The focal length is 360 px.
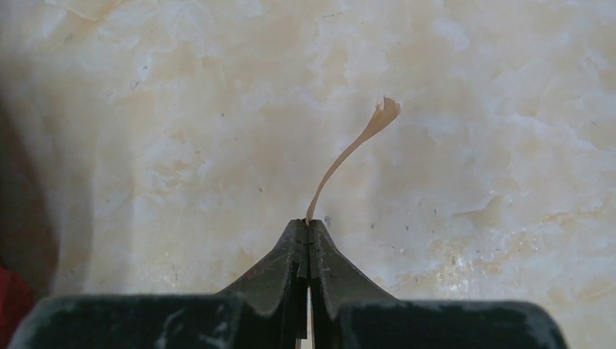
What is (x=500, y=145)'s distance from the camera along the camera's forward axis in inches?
7.72

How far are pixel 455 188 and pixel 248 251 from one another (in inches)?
4.89

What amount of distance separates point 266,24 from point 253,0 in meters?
0.02

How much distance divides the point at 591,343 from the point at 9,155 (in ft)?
1.22

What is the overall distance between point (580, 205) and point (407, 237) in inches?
3.69

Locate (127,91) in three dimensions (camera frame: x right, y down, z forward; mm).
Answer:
(-121, -56, 239)

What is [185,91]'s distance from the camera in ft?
0.76

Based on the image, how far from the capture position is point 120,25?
0.813 ft

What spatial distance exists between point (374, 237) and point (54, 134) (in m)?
0.22

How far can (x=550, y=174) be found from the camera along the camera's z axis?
189mm

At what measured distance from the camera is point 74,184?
0.23 meters

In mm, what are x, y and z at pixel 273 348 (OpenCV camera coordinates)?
(-5, 26, 52)

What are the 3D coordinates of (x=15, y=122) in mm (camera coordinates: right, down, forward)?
(-204, -36, 250)

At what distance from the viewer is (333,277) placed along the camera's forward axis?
0.281ft

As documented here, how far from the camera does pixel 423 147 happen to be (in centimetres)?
20.3

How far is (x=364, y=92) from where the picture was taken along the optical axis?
21.3 centimetres

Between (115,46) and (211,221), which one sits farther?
(115,46)

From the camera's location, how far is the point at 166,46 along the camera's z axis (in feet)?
0.79

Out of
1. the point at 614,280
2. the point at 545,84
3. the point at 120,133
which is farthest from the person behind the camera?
the point at 120,133

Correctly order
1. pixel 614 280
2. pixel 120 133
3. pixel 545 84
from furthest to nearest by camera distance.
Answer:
pixel 120 133 → pixel 545 84 → pixel 614 280

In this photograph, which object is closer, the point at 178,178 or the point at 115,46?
the point at 178,178

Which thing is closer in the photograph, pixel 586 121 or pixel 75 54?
pixel 586 121

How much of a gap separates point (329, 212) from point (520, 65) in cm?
14.0
